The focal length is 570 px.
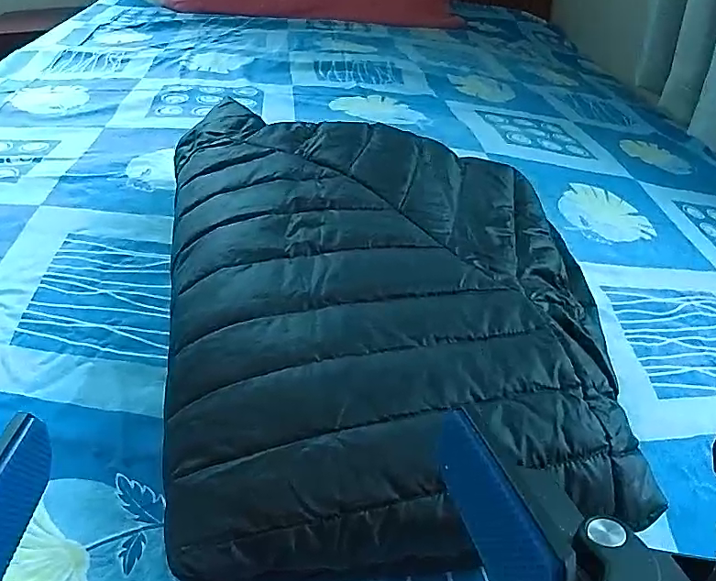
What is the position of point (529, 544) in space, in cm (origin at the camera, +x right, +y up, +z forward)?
(2.8, -3.8, 7.7)

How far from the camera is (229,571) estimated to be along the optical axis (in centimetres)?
21.8

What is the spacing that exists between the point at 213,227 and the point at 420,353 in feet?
0.542

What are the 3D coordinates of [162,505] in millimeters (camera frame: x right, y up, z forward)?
(-101, -118, 275)

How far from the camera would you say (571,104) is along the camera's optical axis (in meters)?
1.012

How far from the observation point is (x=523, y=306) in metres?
0.298

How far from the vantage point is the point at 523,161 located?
2.369ft

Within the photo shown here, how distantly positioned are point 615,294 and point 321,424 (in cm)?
38.9

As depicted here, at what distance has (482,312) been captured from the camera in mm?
291

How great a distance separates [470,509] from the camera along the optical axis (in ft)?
0.326

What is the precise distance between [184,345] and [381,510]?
0.457ft

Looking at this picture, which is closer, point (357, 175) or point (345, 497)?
point (345, 497)

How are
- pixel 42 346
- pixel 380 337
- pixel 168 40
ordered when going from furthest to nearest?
pixel 168 40 → pixel 42 346 → pixel 380 337

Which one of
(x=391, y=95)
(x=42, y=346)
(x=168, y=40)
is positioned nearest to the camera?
(x=42, y=346)

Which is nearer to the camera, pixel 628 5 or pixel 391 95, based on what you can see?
pixel 391 95

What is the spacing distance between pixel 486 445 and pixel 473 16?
5.786 ft

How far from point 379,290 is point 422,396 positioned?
0.234ft

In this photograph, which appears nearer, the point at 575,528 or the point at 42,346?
the point at 575,528

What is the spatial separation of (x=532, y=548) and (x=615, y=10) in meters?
1.663

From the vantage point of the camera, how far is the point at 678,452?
36.5 cm

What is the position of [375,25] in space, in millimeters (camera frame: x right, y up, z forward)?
(67, 670, 1320)

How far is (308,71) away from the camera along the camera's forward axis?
922mm

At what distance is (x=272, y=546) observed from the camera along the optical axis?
0.706 ft
